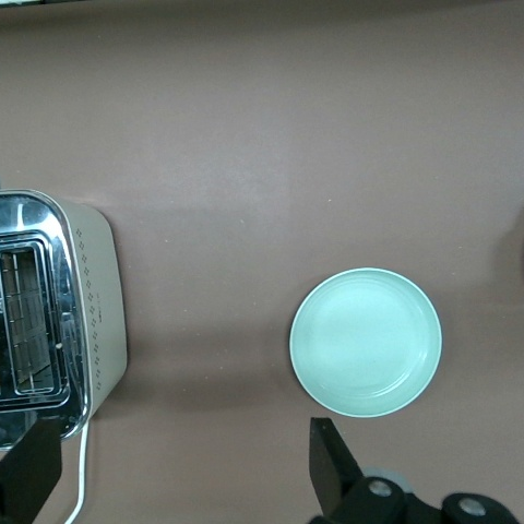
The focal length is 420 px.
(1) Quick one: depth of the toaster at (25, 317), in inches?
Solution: 17.2 in
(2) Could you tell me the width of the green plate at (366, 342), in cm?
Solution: 20.0 cm
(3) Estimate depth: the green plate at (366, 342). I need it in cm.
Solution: 56.8 cm
